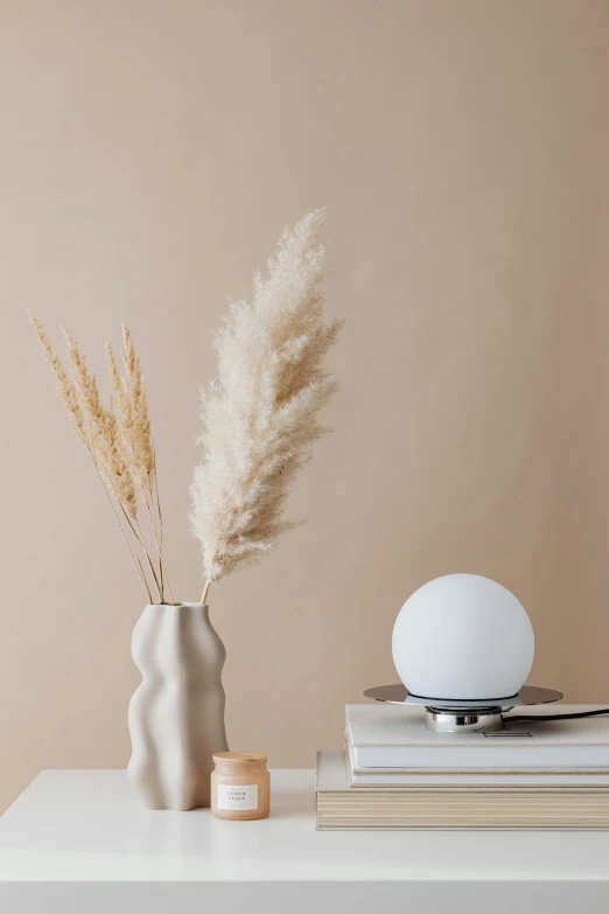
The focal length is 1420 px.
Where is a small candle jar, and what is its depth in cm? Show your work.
Pixel: (240, 786)
Opposite edges: (236, 752), (244, 820)
Apparent span = sqrt((244 - 236)**2 + (820 - 752)**2) = 68 px
Actual span ~ 6.8 cm
Distance = focal length * actual span / apparent span = 1420 * 6.8 / 68 = 142.0 cm
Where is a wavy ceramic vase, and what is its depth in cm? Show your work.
Pixel: (176, 706)
Opposite edges: (172, 807), (179, 604)
Apparent span = sqrt((179 - 172)**2 + (807 - 604)**2) = 203 px
Actual span ~ 21.1 cm
Distance = focal length * actual span / apparent span = 1420 * 21.1 / 203 = 147.6 cm
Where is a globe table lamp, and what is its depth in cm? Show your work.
Pixel: (462, 654)
Opposite edges: (443, 577), (483, 728)
Apparent span = sqrt((483 - 443)**2 + (728 - 577)**2) = 156 px
Actual span ~ 15.5 cm
Distance = focal length * actual span / apparent span = 1420 * 15.5 / 156 = 141.1 cm
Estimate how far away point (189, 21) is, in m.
1.820
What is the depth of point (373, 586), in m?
1.785
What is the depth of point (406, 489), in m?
1.795
